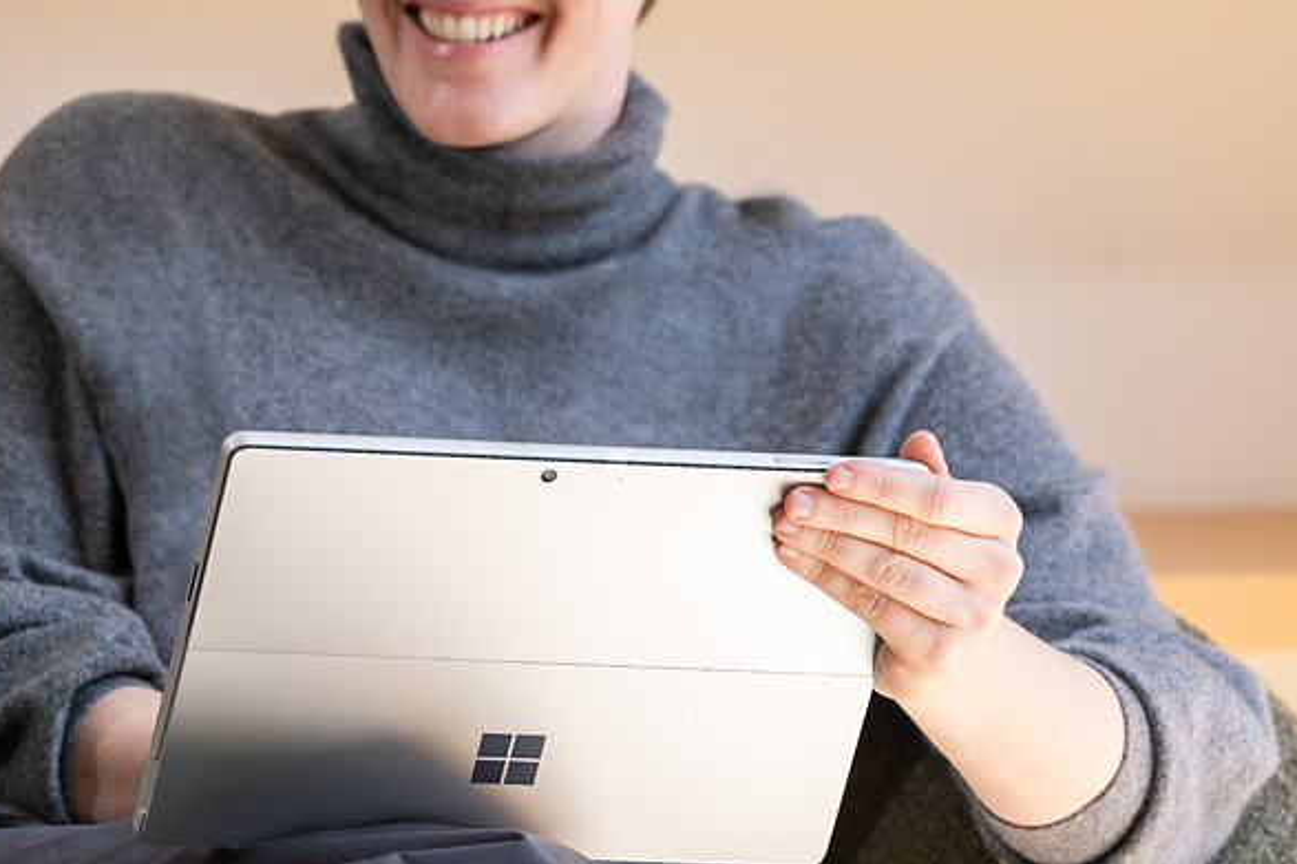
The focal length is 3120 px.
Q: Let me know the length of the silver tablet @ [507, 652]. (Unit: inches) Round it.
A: Approximately 11 inches
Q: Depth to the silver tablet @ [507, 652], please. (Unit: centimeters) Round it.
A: Approximately 126 centimeters
